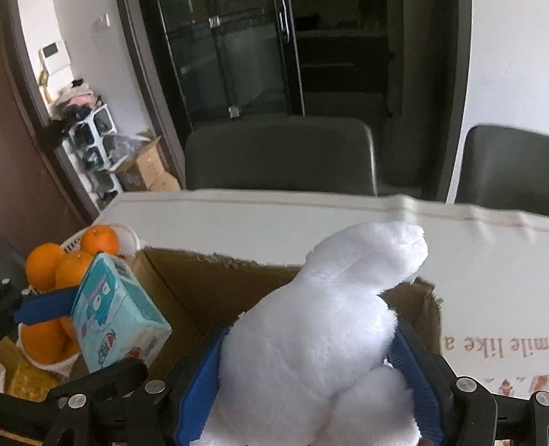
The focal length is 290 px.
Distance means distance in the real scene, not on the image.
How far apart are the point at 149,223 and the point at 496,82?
1301 millimetres

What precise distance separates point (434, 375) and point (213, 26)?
1.50 meters

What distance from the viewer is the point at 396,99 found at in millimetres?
1268

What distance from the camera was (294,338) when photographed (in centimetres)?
8.9

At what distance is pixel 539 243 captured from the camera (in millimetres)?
317

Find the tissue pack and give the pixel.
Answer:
(117, 314)

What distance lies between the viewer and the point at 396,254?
0.345 feet

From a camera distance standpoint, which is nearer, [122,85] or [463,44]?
[463,44]

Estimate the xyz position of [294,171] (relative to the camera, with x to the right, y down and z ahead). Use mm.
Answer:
(34, -91, 503)

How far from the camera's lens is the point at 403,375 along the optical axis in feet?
0.26

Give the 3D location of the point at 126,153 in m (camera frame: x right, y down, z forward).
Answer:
(-0.841, -0.403, 1.460)

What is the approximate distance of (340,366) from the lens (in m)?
0.08

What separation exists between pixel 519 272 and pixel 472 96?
38.46 inches

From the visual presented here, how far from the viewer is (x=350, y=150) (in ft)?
1.50

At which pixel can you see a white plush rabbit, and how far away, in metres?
(319, 352), 0.085 metres

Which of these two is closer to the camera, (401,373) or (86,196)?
(401,373)

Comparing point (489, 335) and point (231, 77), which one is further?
point (231, 77)

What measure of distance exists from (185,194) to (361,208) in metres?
0.35

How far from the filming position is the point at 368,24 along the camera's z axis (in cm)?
113.1
